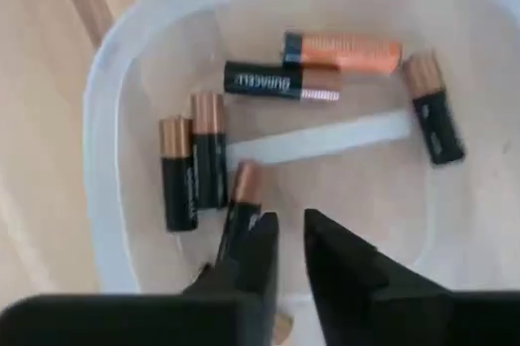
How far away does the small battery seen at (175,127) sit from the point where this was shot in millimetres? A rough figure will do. Roughly 142 mm
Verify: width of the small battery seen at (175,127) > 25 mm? No
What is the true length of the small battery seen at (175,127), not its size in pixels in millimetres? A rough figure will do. Roughly 51 mm
